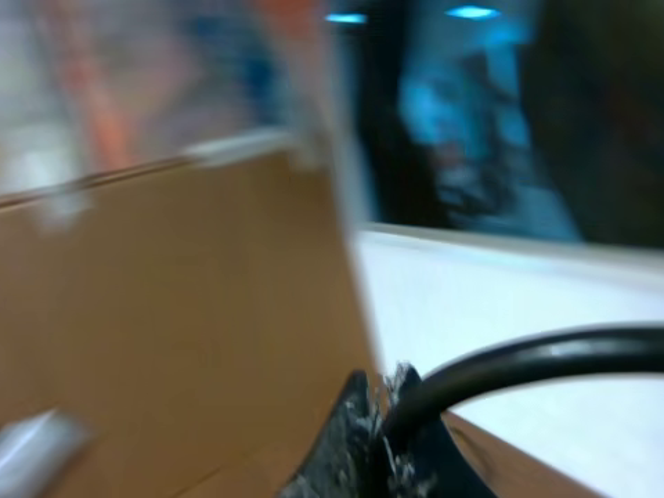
Input: Measure the straight-line distance from the spot at (93, 293) to the spot at (303, 309). In meters, please.
Output: about 0.398 metres
Input: What is the depth value of the spot at (103, 180)? In meters, please.
Output: about 0.784 metres
Input: I want to know how far the spot at (645, 127) is from the spot at (103, 180). In meters, please.
Output: about 0.833 metres
Input: Pick the nearer of the spot at (296, 129) and the spot at (93, 293).
Output: the spot at (93, 293)
Input: Which of these is closer to the viewer: the spot at (645, 127) or the spot at (303, 309)?
Output: the spot at (645, 127)
